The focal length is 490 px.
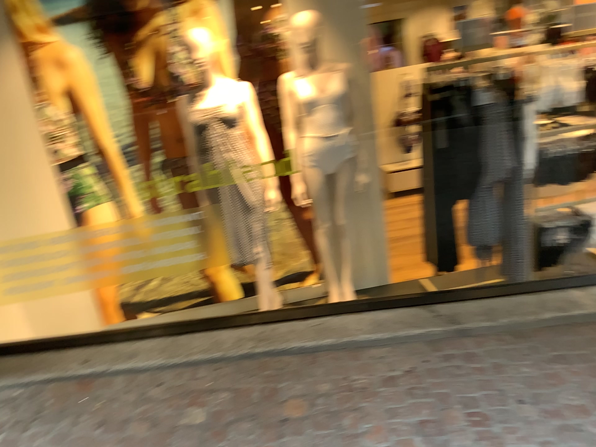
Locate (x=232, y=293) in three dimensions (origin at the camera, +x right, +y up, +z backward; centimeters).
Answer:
(-35, -40, -286)

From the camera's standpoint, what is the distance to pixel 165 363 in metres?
2.39

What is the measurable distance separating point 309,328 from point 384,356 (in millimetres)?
402

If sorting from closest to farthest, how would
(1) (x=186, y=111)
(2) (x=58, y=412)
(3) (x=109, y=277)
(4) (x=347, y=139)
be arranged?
(2) (x=58, y=412) → (3) (x=109, y=277) → (1) (x=186, y=111) → (4) (x=347, y=139)

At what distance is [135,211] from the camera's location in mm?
2412

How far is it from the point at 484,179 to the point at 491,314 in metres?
0.77

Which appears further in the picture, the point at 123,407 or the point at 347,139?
the point at 347,139

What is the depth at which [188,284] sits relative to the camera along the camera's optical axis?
3246mm

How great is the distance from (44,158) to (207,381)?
5.57 ft

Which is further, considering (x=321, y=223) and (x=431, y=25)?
(x=321, y=223)

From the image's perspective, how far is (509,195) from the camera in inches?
118

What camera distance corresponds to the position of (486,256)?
3191mm

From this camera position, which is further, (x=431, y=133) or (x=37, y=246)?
(x=431, y=133)

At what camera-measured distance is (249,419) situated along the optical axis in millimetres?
2023

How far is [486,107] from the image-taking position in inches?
105

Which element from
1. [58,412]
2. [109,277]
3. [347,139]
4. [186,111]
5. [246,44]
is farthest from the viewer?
[347,139]

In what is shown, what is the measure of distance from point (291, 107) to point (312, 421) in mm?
1632

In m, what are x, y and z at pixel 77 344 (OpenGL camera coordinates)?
(-1.09, -0.61, -2.48)

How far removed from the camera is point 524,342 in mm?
2428

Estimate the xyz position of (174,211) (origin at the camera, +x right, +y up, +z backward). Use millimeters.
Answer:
(-621, 63, -2594)

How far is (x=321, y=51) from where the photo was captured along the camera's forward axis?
116 inches

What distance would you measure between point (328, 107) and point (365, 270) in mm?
1960

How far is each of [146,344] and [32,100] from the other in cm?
156
